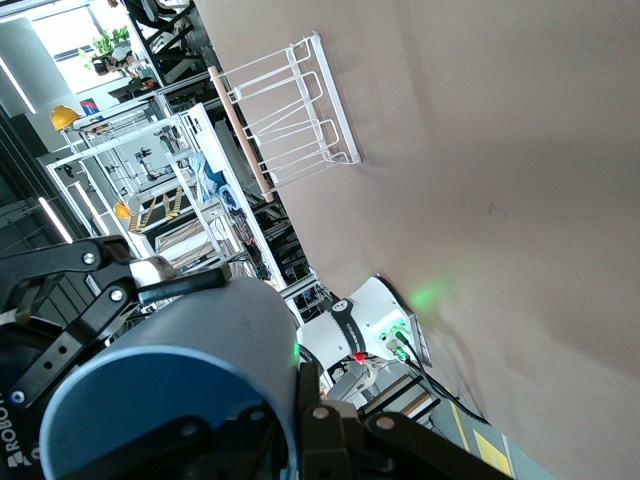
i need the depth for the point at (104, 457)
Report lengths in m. 0.098 m
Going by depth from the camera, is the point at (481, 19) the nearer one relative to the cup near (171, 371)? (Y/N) N
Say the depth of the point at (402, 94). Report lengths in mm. 516 mm
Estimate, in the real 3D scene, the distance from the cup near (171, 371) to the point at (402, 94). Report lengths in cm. 45.9 cm
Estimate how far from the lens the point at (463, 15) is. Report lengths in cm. 37.2 cm
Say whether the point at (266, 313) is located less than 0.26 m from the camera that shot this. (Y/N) Y
